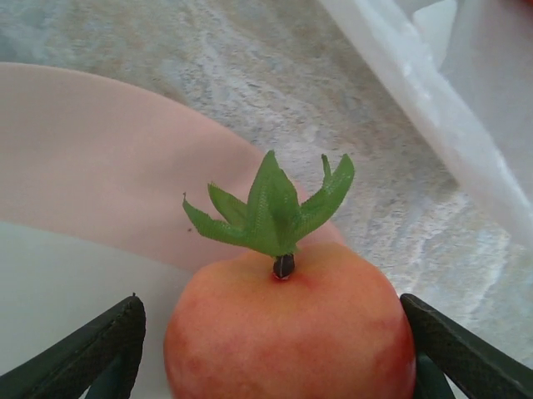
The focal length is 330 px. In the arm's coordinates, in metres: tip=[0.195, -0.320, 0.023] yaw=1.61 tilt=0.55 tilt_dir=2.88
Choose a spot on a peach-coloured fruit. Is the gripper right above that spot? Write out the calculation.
Peach-coloured fruit: pixel (288, 333)
Spot straight below the gripper: (270, 313)
Error right in the picture ≈ -0.001 m
Error up in the picture ≈ 0.003 m
Picture right, in the arm's axes = (cos(yaw), sin(yaw)) = (cos(1.61), sin(1.61)) = (-0.039, 0.999)
Picture up, in the arm's axes = (-sin(yaw), cos(yaw)) = (-0.999, -0.039)
Move = error right × picture right + error up × picture up = -0.001 × (-0.039, 0.999) + 0.003 × (-0.999, -0.039) = (-0.003, -0.001) m
Target = tip + move = (0.195, -0.320) + (-0.003, -0.001) = (0.192, -0.321) m
Length of the move = √((-0.003)² + (-0.001)²) = 0.003 m
Lined up (within 0.02 m)? 0.003 < 0.02, so yes
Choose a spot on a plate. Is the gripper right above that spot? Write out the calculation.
Plate: pixel (100, 166)
Spot straight below the gripper: (270, 313)
Error right in the picture ≈ -0.051 m
Error up in the picture ≈ 0.044 m
Picture right, in the arm's axes = (cos(yaw), sin(yaw)) = (cos(1.61), sin(1.61)) = (-0.039, 0.999)
Picture up, in the arm's axes = (-sin(yaw), cos(yaw)) = (-0.999, -0.039)
Move = error right × picture right + error up × picture up = -0.051 × (-0.039, 0.999) + 0.044 × (-0.999, -0.039) = (-0.042, -0.053) m
Target = tip + move = (0.195, -0.320) + (-0.042, -0.053) = (0.153, -0.373) m
Length of the move = √((-0.042)² + (-0.053)²) = 0.068 m
Lined up (within 0.02 m)? 0.068 ≥ 0.02, so no
